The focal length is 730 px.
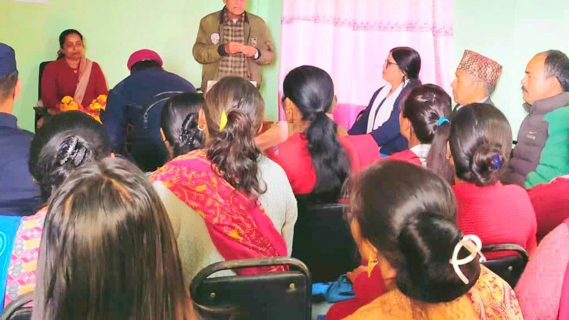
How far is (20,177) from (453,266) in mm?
1454

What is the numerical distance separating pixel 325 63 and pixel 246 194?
335 cm

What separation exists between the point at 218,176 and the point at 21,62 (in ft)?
13.5

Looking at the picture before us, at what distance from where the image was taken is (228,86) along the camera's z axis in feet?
7.55

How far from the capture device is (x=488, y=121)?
85.0 inches

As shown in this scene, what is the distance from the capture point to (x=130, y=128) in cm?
399

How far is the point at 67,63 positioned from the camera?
5.51 metres

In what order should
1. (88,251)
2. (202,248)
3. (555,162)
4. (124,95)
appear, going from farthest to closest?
(124,95) > (555,162) > (202,248) > (88,251)

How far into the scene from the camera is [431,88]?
120 inches

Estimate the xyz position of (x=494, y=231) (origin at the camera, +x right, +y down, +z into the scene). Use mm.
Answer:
(602, 206, 2098)

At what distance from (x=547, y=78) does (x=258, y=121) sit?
164cm

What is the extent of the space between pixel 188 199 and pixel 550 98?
1984mm

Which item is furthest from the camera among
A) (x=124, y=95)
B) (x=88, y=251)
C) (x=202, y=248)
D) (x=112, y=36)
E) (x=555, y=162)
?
(x=112, y=36)

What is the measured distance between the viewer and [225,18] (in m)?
5.60

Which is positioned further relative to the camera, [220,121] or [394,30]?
[394,30]

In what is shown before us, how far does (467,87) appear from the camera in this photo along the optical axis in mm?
3888

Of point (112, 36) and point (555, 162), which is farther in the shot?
point (112, 36)

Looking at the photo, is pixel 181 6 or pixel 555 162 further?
pixel 181 6

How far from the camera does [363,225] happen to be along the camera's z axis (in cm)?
138

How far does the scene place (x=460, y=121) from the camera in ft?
7.24

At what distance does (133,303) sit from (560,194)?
5.75 ft

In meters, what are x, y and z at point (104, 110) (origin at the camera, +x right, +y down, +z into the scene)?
(-1.14, -0.32, 4.68)

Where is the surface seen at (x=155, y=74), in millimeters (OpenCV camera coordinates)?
(-701, -466, 3982)
